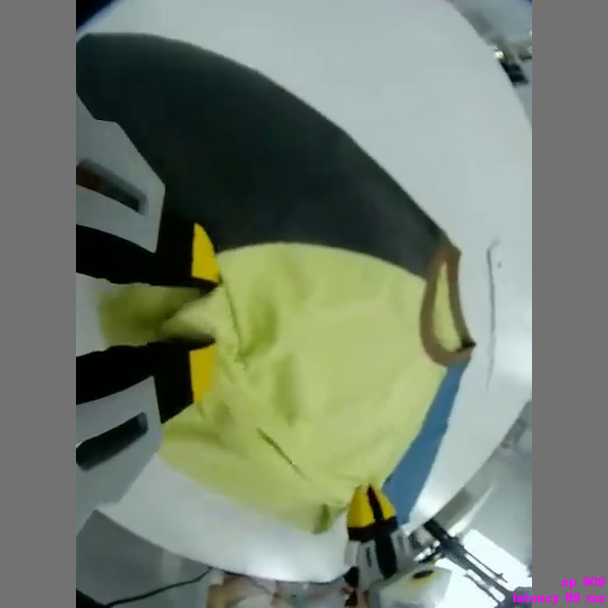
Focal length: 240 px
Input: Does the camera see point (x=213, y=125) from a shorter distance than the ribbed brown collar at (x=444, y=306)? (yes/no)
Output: yes
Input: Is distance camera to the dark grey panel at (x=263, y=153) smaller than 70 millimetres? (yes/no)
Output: no
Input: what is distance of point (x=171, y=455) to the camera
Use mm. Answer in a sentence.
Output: Measured from the camera, point (x=171, y=455) is 130 millimetres away.
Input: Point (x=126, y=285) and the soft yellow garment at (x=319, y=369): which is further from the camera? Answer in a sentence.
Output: In terms of distance to the camera, between point (x=126, y=285) and the soft yellow garment at (x=319, y=369) the larger belongs to the soft yellow garment at (x=319, y=369).
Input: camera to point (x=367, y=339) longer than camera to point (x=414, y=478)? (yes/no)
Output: no
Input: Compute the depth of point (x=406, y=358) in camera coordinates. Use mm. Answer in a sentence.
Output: The range from the camera to point (x=406, y=358) is 200 millimetres.
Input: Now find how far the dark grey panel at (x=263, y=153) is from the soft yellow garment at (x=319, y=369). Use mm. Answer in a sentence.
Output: From the soft yellow garment at (x=319, y=369) to the dark grey panel at (x=263, y=153) it is 145 millimetres.
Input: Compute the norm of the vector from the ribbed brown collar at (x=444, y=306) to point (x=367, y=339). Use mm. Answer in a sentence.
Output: The direct distance between the ribbed brown collar at (x=444, y=306) and point (x=367, y=339) works out to 97 millimetres.
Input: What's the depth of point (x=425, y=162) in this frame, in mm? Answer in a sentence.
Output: From the lens, point (x=425, y=162) is about 174 millimetres away.
